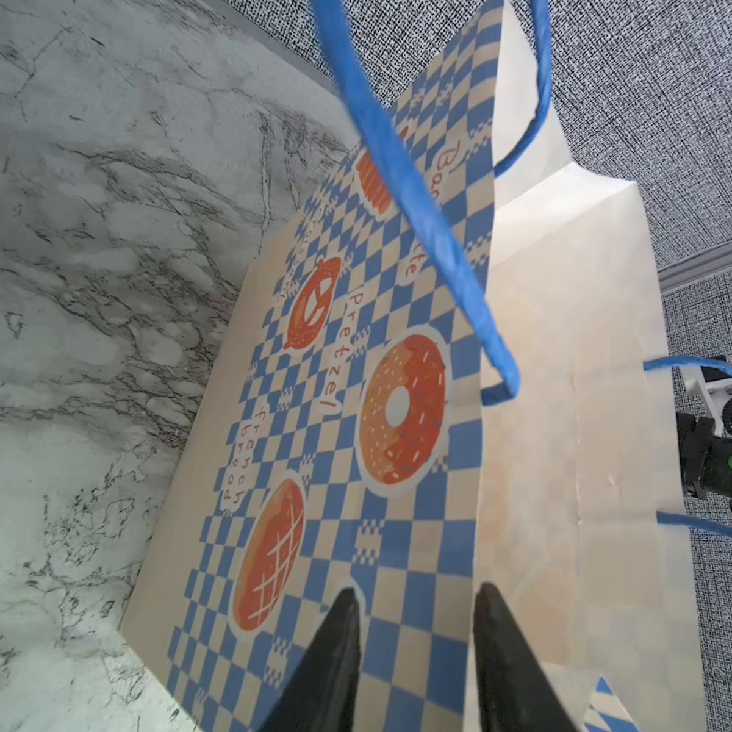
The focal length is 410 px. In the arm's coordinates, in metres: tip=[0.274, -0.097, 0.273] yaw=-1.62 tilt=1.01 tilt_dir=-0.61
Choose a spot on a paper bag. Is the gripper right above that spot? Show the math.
Paper bag: pixel (339, 451)
Spot straight below the gripper: (168, 546)
Offset right in the image ≈ -0.002 m
Offset up in the image ≈ 0.036 m
Image right, in the arm's axes = (cos(yaw), sin(yaw)) = (cos(-1.62), sin(-1.62)) = (-0.049, -0.999)
Image up, in the arm's axes = (-sin(yaw), cos(yaw)) = (0.999, -0.049)
Move = offset right * image right + offset up * image up = -0.002 * (-0.049, -0.999) + 0.036 * (0.999, -0.049) = (0.036, 0.000) m
Target = tip + move = (0.274, -0.097) + (0.036, 0.000) = (0.310, -0.097) m
Distance to move = sqrt(0.036^2 + 0.000^2) = 0.036 m
Lined up (within 0.02 m)? 0.036 >= 0.02, so no
